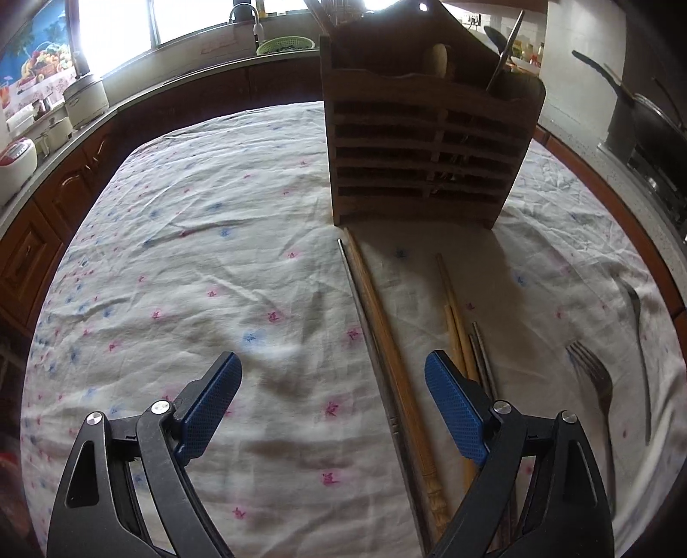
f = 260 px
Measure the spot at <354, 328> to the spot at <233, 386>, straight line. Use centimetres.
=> 7
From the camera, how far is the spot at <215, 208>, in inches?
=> 9
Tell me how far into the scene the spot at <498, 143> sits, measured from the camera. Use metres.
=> 0.14
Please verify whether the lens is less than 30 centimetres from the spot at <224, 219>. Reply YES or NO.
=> YES
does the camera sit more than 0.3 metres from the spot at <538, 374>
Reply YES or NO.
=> NO
